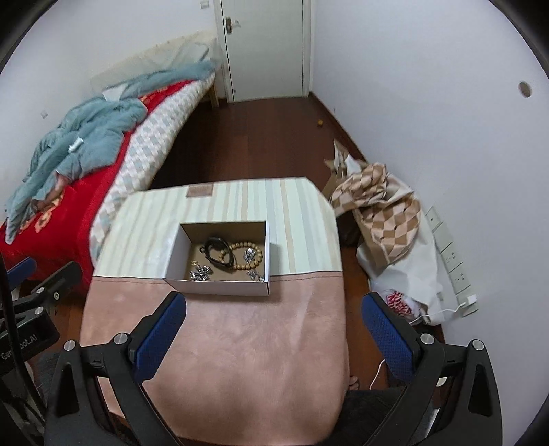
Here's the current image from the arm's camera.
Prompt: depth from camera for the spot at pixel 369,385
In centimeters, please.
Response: 58.2

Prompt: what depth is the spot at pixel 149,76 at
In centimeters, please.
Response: 141.5

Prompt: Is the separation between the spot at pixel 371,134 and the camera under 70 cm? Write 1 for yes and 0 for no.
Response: 0

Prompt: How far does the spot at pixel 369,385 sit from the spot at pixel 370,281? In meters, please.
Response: 0.427

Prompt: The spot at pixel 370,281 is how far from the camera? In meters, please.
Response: 0.780

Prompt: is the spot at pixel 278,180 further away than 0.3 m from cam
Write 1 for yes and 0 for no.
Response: 1

